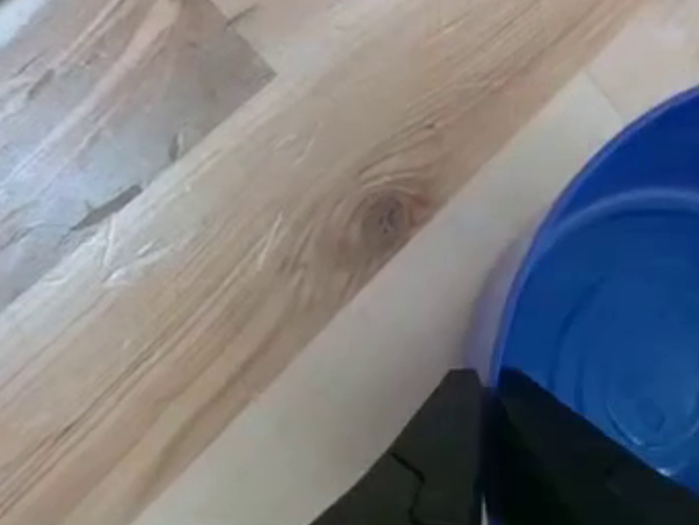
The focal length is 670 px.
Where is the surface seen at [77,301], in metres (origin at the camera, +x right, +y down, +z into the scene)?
(-0.050, 0.007, 0.131)

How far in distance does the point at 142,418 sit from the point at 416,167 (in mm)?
76

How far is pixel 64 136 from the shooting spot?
0.437 ft

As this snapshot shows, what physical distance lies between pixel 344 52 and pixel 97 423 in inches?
3.55

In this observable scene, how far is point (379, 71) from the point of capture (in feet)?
0.488

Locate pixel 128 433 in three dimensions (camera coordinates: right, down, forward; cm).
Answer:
(-4.1, 3.2, 13.0)

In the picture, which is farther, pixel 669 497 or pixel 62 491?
pixel 62 491

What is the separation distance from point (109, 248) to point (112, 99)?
0.094 ft

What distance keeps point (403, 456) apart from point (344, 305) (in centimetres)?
7.1

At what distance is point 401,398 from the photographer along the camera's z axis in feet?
0.468

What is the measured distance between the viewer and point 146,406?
0.131 metres

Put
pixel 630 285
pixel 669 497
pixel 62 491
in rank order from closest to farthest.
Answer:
1. pixel 669 497
2. pixel 62 491
3. pixel 630 285

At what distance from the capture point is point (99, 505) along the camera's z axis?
0.128 m

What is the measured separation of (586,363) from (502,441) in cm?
6.9

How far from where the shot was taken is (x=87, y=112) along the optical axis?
13.5cm

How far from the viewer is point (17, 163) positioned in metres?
0.131

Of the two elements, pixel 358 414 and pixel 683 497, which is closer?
pixel 683 497

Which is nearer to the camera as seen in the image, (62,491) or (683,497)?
(683,497)

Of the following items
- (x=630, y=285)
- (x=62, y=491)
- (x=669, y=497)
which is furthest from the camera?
(x=630, y=285)

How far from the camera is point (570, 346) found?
14.6 centimetres

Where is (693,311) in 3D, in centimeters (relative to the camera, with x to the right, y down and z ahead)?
(8.2, 1.2, 15.0)

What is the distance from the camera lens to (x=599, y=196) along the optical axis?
0.468 ft

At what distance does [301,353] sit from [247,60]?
0.201 feet
